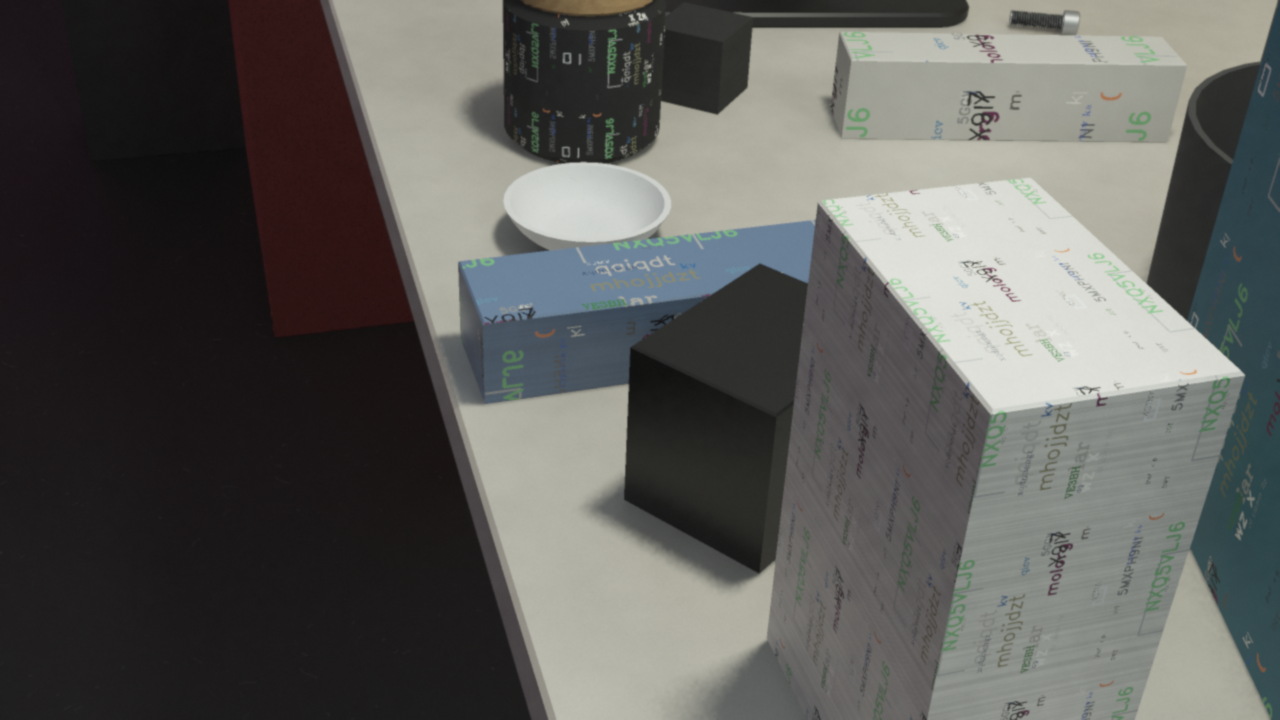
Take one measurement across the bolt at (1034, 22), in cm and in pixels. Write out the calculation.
True span ≈ 4.3 cm
Edges: (1009, 22), (1079, 22)
Span in the image = 1079 - 1009 = 70 px
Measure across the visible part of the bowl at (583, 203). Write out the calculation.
True span ≈ 7.6 cm
Edges: (508, 212), (668, 194)
Span in the image = sqrt((668 - 508)^2 + (212 - 194)^2) = 161 px
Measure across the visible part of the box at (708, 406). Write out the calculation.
True span ≈ 9.0 cm
Edges: (693, 537), (722, 287)
Span in the image = sqrt((722 - 693)^2 + (537 - 287)^2) = 252 px
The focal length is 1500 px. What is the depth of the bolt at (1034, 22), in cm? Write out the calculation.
Distance from the camera = focal length * true span / span in the image = 1500 * 4.3 / 70 = 92.1 cm
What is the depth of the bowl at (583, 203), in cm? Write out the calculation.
Distance from the camera = focal length * true span / span in the image = 1500 * 7.6 / 161 = 70.8 cm
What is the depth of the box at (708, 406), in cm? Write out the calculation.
Distance from the camera = focal length * true span / span in the image = 1500 * 9.0 / 252 = 53.6 cm
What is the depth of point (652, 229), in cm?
68.1
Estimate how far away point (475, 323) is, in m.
0.591
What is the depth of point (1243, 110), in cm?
68.2
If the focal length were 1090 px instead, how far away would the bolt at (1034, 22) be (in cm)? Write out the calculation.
Distance from the camera = focal length * true span / span in the image = 1090 * 4.3 / 70 = 67.0 cm
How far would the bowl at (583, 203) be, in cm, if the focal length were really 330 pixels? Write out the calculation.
Distance from the camera = focal length * true span / span in the image = 330 * 7.6 / 161 = 15.6 cm
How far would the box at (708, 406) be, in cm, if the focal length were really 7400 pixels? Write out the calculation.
Distance from the camera = focal length * true span / span in the image = 7400 * 9.0 / 252 = 264.3 cm
